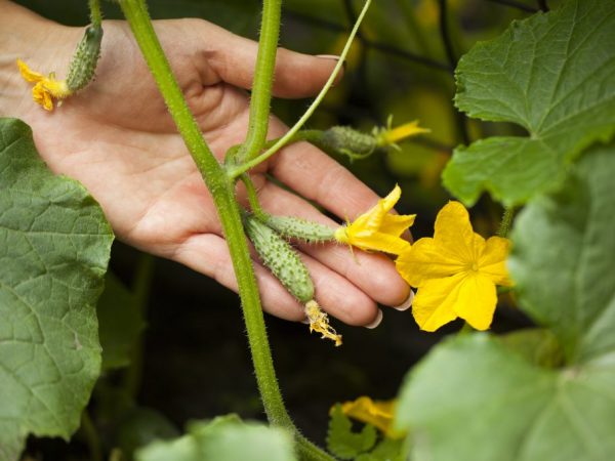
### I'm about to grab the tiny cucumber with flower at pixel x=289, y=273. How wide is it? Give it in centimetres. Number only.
1.1

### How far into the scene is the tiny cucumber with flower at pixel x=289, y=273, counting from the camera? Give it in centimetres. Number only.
48.2

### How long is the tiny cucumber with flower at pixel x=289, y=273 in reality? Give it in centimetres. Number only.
6.0

